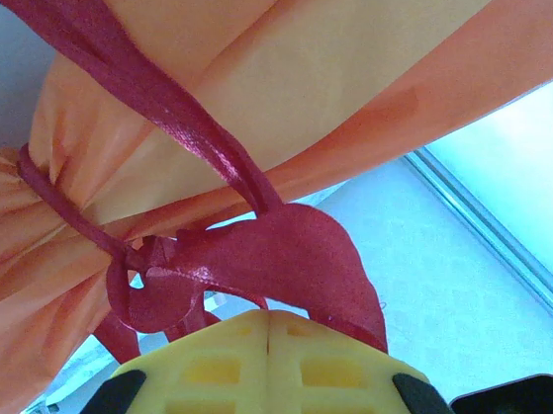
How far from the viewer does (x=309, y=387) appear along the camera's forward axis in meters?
0.060

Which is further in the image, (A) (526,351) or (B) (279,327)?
(A) (526,351)

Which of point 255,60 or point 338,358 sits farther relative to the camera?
point 255,60

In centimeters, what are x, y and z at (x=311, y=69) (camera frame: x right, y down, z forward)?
(0.8, -3.3, 9.3)

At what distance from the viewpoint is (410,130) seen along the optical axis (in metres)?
0.135

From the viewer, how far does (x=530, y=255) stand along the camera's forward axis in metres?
0.632

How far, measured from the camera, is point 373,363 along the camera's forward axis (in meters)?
0.068

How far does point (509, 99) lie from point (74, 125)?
0.144 meters

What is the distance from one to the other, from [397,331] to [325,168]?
57.1 cm

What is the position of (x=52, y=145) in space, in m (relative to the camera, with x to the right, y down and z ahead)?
(-0.054, -0.015, 0.091)

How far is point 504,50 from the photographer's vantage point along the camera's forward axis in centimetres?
13.8

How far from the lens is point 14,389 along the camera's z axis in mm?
117

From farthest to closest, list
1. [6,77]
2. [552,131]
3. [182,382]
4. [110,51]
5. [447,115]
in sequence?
[552,131]
[447,115]
[6,77]
[110,51]
[182,382]

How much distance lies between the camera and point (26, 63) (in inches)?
4.42

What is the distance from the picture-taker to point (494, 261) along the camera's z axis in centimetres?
66.3

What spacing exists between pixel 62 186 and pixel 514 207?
65.2cm

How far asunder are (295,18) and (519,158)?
557 millimetres

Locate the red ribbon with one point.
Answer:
(246, 262)
